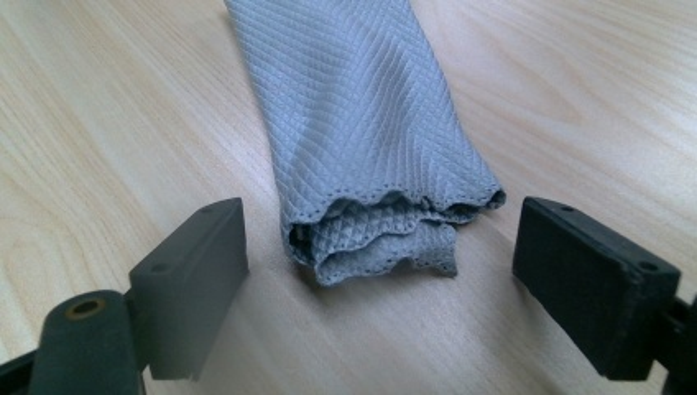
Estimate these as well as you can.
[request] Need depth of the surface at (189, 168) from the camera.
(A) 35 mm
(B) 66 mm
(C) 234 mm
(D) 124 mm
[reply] D
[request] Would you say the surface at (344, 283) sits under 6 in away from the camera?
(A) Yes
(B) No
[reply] A
